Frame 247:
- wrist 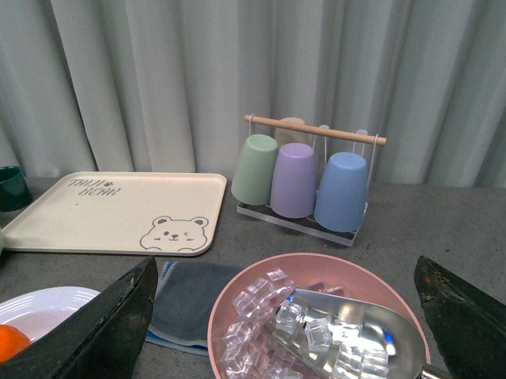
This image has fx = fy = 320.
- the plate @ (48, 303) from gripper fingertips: 42.3 cm
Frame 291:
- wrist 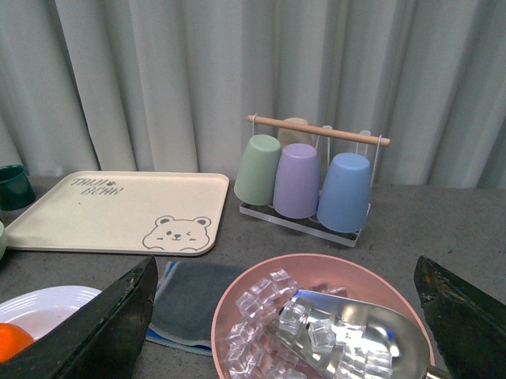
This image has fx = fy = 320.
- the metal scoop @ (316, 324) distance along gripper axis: 13.0 cm
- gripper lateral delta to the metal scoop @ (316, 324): right 5.5 cm
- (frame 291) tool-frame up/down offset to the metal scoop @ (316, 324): down 20.0 cm
